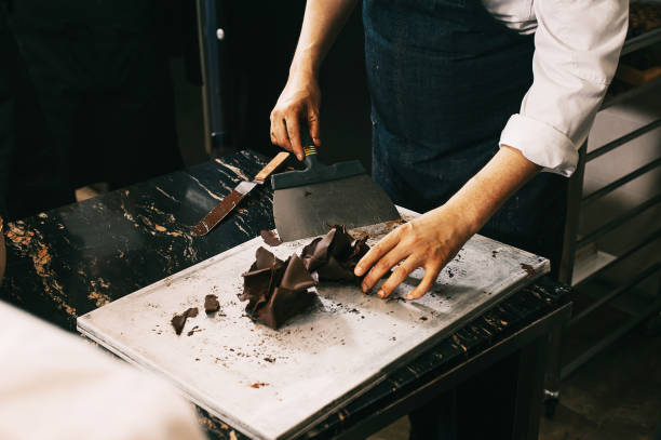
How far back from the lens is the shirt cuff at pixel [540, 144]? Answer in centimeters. 149.1 cm
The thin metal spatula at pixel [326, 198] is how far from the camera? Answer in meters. 1.642 m
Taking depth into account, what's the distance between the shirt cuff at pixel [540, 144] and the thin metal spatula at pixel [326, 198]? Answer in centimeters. 34.1 cm
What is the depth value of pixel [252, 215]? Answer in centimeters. 174.8 cm
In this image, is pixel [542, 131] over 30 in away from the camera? yes
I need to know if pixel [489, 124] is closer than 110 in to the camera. yes
